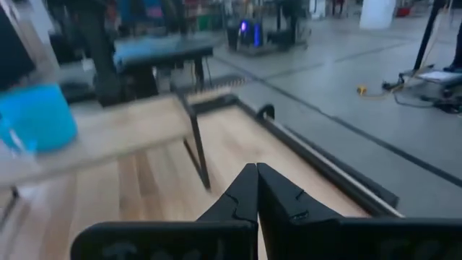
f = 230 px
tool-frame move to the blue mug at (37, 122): Left: 0.31 metres, then down: 0.06 metres, then forward: 0.24 metres.
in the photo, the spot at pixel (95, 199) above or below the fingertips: Below.
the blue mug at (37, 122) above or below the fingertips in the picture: Above.
